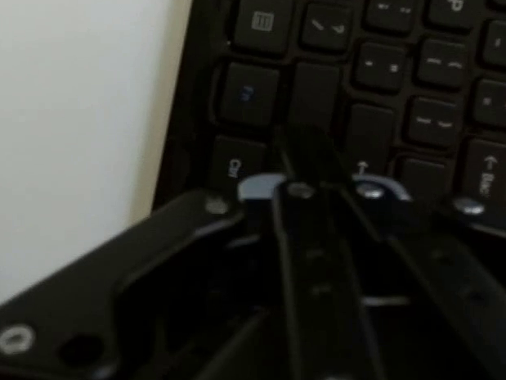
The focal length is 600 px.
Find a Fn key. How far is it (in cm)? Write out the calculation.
Location: (248, 94)
Opposite edges: (242, 125), (253, 66)
Size in pixels = √((253 - 242)² + (125 - 66)²) = 60 px
Real size ≈ 1.9 cm
Distance = focal length · real size / size in pixels = 600 · 1.9 / 60 = 19.0 cm
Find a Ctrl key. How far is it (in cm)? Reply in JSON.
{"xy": [235, 160], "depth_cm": 19.2}
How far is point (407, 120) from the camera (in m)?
0.191
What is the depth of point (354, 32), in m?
0.194
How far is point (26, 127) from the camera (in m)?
0.205
